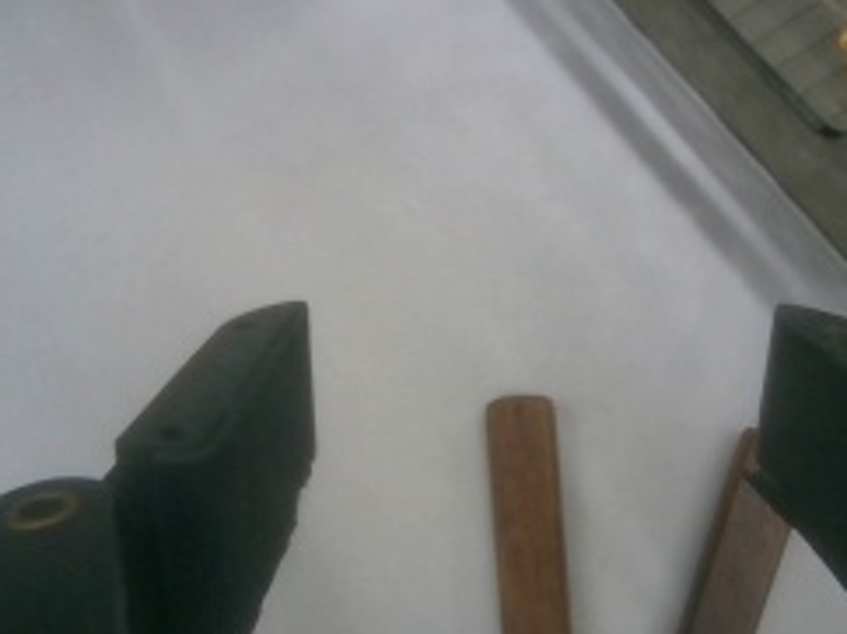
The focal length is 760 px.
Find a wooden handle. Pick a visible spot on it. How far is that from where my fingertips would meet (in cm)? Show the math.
Where the fingertips would meet: at (528, 345), depth: about 11.2 cm
Wooden handle: at (516, 415), depth: about 17.8 cm
Forward = object depth - fingertip depth = 17.8 - 11.2 = 6.6 cm
Right of the fingertips: about 0.2 cm
Down from the fingertips: about 2.0 cm
Distance = sqrt(forward^2 + right^2 + down^2) = sqrt(6.6^2 + 0.2^2 + 2.0^2) = 6.9 cm
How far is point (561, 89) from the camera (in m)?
0.22
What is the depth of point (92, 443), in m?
0.19
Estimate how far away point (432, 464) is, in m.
0.18
